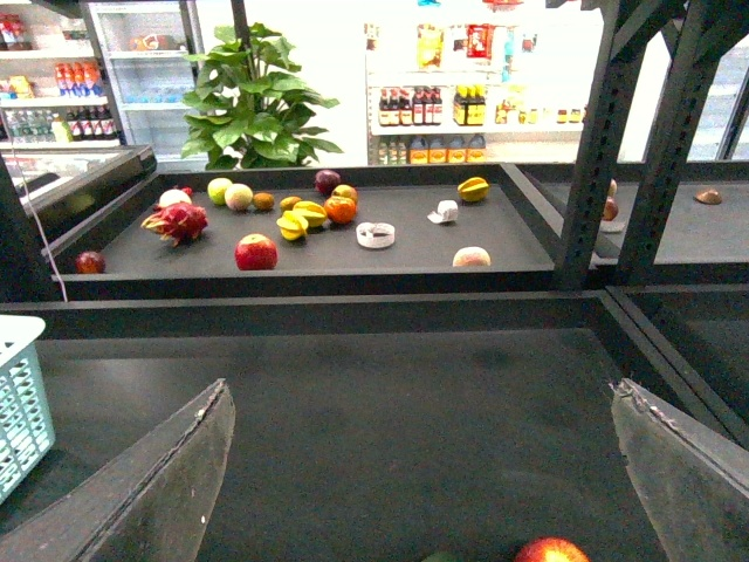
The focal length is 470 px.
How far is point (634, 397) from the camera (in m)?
0.092
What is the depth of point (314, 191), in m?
1.581
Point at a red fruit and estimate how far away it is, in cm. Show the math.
Location: (180, 221)
Opposite edges: (154, 231), (204, 214)
Span in pixels = sqrt((204 - 154)^2 + (231 - 214)^2) = 53 px
Actual span: about 13.4 cm
Distance from the camera = focal length * actual span / span in pixels = 470 * 13.4 / 53 = 118.8 cm
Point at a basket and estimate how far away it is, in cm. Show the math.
Location: (27, 433)
Opposite edges: (27, 316), (27, 473)
Span in pixels = 473 - 316 = 157 px
Actual span: about 20.1 cm
Distance from the camera = focal length * actual span / span in pixels = 470 * 20.1 / 157 = 60.2 cm
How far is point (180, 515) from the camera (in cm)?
8.0
